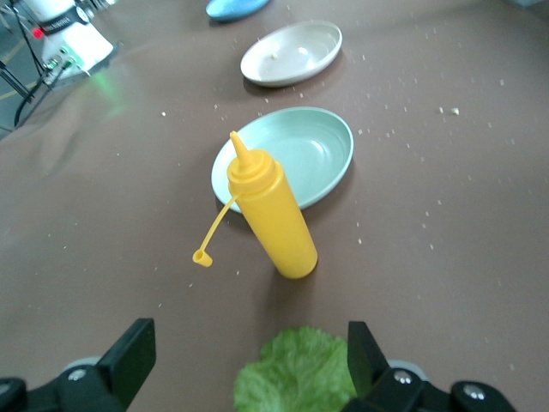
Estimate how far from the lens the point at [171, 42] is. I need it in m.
about 0.933 m
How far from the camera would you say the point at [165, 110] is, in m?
about 0.692 m
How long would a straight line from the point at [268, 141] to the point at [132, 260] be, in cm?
about 25.7 cm
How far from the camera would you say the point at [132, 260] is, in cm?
about 44.9 cm
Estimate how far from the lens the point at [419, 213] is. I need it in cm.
about 35.7 cm
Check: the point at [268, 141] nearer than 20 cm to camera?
nope
